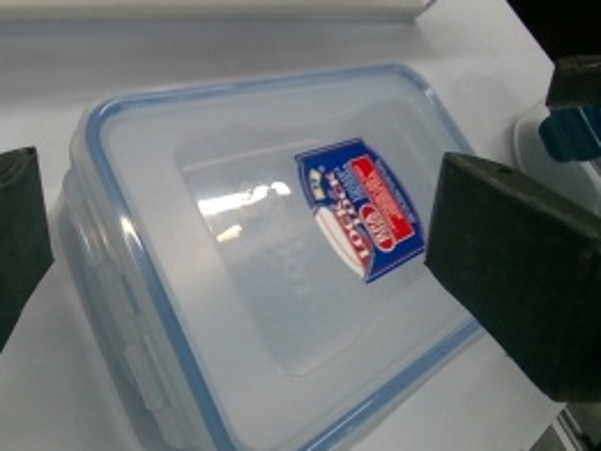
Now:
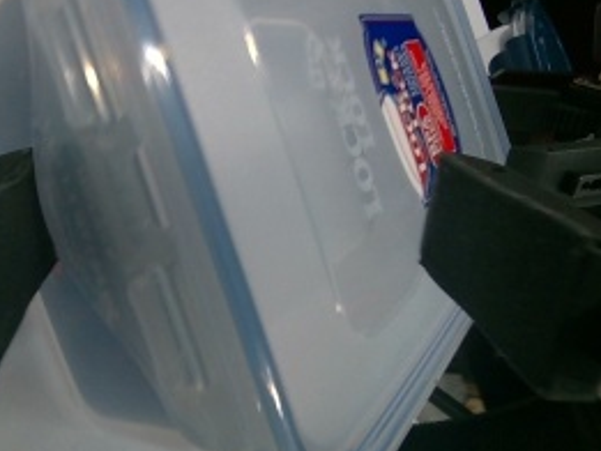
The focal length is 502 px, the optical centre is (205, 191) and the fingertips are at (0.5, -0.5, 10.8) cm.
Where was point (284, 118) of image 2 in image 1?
[222, 241]
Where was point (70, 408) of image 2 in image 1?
[132, 449]
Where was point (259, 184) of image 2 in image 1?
[199, 285]
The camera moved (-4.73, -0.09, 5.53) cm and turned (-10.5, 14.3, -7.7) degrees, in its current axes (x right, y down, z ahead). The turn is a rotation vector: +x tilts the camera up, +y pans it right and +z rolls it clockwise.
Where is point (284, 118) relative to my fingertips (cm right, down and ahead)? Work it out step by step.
In image 1: (222, 241)
Lens distortion: small
Corrected for the turn = (222, 241) rotated by (10.5, -14.3, 7.7) degrees = (94, 142)
Disparity in x = 94 − 284 = -190 px
Pixels from centre = 94 − 205 = -111 px
Depth = (focal length × move right − pixels from centre × move ahead) ÷ disparity = (502 × (-4.73) − (-111) × 5.53) ÷ (-190) = (-2374.46 − (-613.83)) ÷ (-190) = -1760.63 ÷ (-190) = 9.3 cm
Right of the camera = (x − centre x) × depth ÷ focal length = (284 − 205) × 9.3 ÷ 502 = 1.5 cm
Down from the camera = (y − centre y) × depth ÷ focal length = (118 − 191) × 9.3 ÷ 502 = -1.4 cm
Offset = (right, down, depth) − fingertips = (1.5, -1.4, 9.3) − (0.5, -0.5, 10.8) = (1.0, -0.9, -1.5) cm
Between the fingers? maybe
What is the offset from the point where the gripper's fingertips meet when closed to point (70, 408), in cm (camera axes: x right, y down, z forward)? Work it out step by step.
In image 1: (132, 449)
Lens distortion: small
Corrected for the turn = (132, 449) rotated by (10.5, -14.3, 7.7) degrees = (-22, 336)
Disparity in x = -22 − 70 = -92 px
Pixels from centre = -22 − 205 = -227 px
Depth = (focal length × move right − pixels from centre × move ahead) ÷ disparity = (502 × (-4.73) − (-227) × 5.53) ÷ (-92) = (-2374.46 − (-1255.31)) ÷ (-92) = -1119.15 ÷ (-92) = 12.2 cm
Right of the camera = (x − centre x) × depth ÷ focal length = (70 − 205) × 12.2 ÷ 502 = -3.3 cm
Down from the camera = (y − centre y) × depth ÷ focal length = (408 − 191) × 12.2 ÷ 502 = 5.3 cm
Offset = (right, down, depth) − fingertips = (-3.3, 5.3, 12.2) − (0.5, -0.5, 10.8) = (-3.8, 5.8, 1.4) cm
Between the fingers? no
